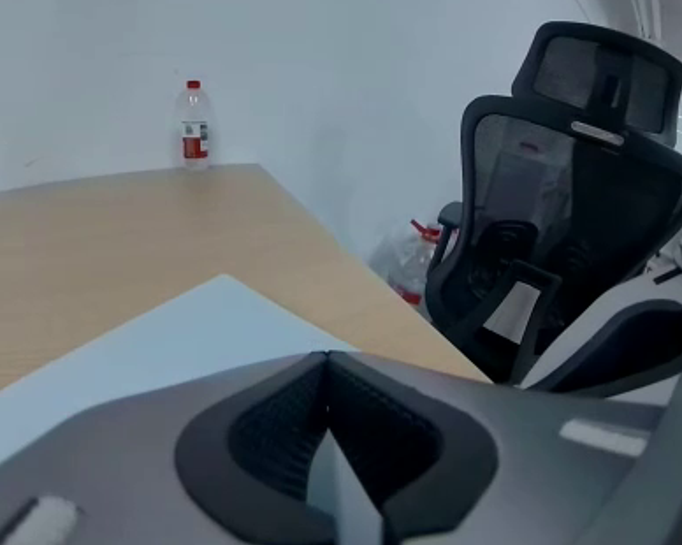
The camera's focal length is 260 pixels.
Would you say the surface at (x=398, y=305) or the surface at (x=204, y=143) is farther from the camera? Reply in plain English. Measured from the camera, the farther of the surface at (x=398, y=305) and the surface at (x=204, y=143) is the surface at (x=204, y=143).
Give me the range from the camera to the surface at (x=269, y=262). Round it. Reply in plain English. The surface at (x=269, y=262) lies at roughly 33 centimetres from the camera.
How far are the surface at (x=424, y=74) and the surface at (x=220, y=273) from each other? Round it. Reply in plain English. Taking depth into account, the surface at (x=424, y=74) and the surface at (x=220, y=273) are 103 centimetres apart.
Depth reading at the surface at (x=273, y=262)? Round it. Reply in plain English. The distance from the camera to the surface at (x=273, y=262) is 33 centimetres.
